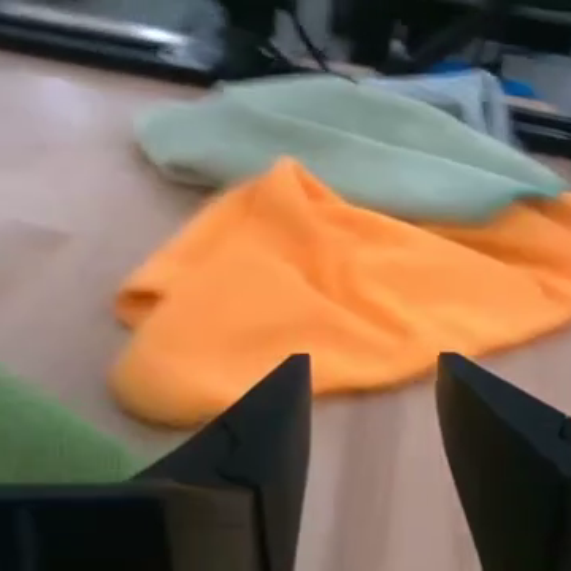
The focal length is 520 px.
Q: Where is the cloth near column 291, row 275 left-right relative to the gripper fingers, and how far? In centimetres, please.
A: left 3.2
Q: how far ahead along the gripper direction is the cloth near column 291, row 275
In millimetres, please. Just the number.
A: 182
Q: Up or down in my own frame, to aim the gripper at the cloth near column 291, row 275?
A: down
